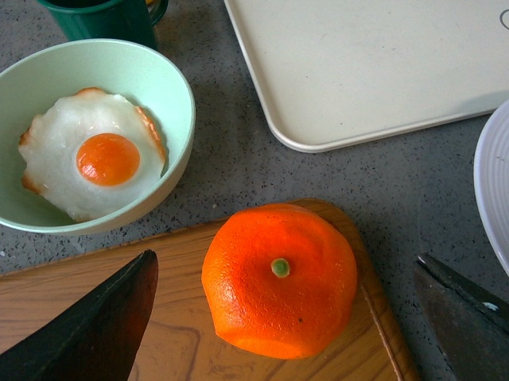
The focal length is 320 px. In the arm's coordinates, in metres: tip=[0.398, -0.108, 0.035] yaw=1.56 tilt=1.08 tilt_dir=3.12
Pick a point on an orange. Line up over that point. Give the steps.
Orange: at (278, 278)
Spot straight below the gripper: (271, 288)
Offset right in the picture: about 0.003 m
Offset up in the picture: about 0.004 m
Picture right, in the arm's axes = (cos(yaw), sin(yaw)) = (cos(1.56), sin(1.56)) = (0.011, 1.000)
Picture up, in the arm's axes = (-sin(yaw), cos(yaw)) = (-1.000, 0.011)
Move = offset right * picture right + offset up * picture up = 0.003 * (0.011, 1.000) + 0.004 * (-1.000, 0.011) = (-0.004, 0.003) m
New position = tip + move = (0.398, -0.108) + (-0.004, 0.003) = (0.394, -0.105) m
Distance to move = sqrt((-0.004)^2 + 0.003^2) = 0.005 m
Already lined up (within 0.02 m)? 0.005 < 0.02, so yes
